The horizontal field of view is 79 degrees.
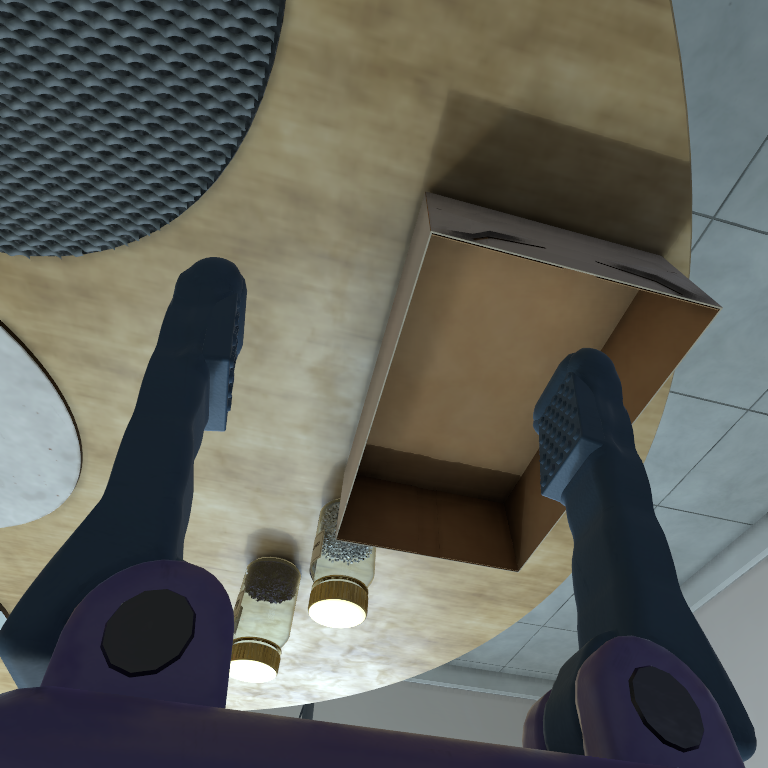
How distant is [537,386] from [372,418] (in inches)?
5.49

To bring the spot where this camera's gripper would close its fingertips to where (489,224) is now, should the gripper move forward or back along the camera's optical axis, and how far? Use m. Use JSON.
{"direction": "forward", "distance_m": 0.108}

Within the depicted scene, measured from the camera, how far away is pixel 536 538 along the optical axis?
0.356 meters

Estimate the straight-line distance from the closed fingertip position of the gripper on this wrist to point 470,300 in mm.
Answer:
184

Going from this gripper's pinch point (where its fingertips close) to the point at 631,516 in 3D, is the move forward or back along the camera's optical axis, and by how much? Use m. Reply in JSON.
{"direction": "back", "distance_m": 0.046}

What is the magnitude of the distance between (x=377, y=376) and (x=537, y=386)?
0.126 meters

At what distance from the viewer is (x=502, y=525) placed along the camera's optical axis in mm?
405

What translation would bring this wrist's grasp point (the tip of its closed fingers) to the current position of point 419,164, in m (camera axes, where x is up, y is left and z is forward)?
(0.112, -0.015, 0.123)

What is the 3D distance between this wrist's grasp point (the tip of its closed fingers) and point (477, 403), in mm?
233

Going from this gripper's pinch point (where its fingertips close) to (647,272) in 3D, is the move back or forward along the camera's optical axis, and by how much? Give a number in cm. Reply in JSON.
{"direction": "forward", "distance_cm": 10.2}

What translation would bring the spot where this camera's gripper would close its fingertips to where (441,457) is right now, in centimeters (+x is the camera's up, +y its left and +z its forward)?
(-7.3, -4.4, 25.8)

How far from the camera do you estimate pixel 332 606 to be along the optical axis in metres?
0.362

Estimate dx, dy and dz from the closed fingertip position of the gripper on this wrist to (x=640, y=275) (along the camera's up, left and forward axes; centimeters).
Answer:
(4.5, -12.7, 10.2)

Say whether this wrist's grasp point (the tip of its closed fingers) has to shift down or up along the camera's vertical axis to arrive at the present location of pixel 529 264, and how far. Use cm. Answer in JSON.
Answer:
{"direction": "up", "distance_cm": 6.4}

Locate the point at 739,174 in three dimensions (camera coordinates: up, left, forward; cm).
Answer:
(42.6, -72.2, 93.7)

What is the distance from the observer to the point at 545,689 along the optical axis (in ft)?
7.678

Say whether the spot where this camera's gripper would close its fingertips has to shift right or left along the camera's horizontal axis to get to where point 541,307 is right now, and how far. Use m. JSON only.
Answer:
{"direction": "right", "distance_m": 0.100}

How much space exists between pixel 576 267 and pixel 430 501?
0.824 feet

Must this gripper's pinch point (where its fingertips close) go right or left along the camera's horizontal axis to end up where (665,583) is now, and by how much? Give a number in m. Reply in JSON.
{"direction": "right", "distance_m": 0.042}

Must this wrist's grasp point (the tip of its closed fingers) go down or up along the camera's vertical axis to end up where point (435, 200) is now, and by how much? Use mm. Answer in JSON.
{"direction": "up", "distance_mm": 91}
